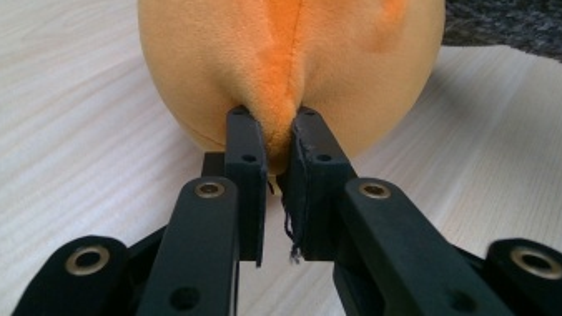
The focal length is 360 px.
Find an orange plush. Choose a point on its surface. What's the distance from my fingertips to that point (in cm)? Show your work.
Where the fingertips would meet: at (270, 140), depth ≈ 11.4 cm
Orange plush: at (291, 4), depth ≈ 8.7 cm
Forward = object depth − fingertip depth = 8.7 − 11.4 = -2.7 cm
Right of the fingertips ≈ 0.3 cm
Down from the fingertips ≈ -3.5 cm
Straight-line distance = √(forward² + right² + down²) = √((-2.7)² + 0.3² + (-3.5)²) = 4.4 cm
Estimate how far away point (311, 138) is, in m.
0.084
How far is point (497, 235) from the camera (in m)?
0.172
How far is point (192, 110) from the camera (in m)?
0.107
